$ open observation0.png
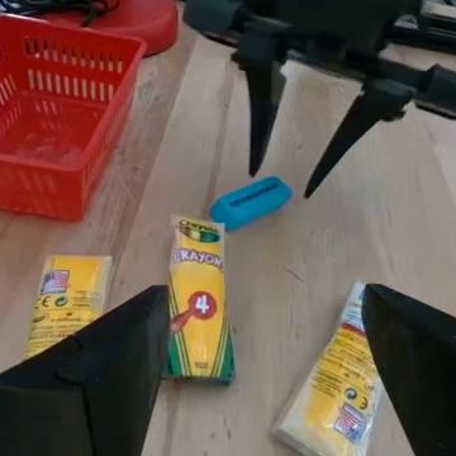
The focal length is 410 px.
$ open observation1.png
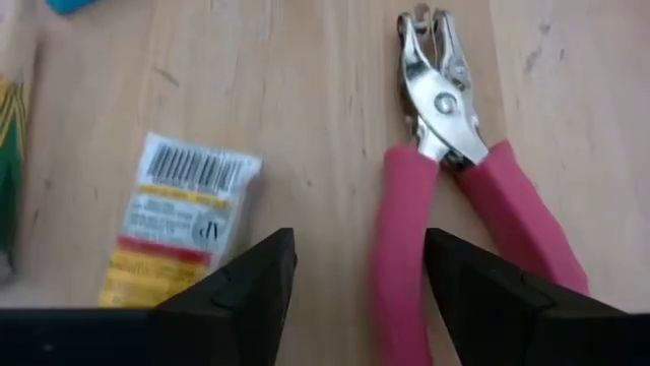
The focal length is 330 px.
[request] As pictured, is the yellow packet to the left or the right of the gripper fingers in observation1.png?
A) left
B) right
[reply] A
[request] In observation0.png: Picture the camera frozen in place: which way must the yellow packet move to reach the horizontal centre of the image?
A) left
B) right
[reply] B
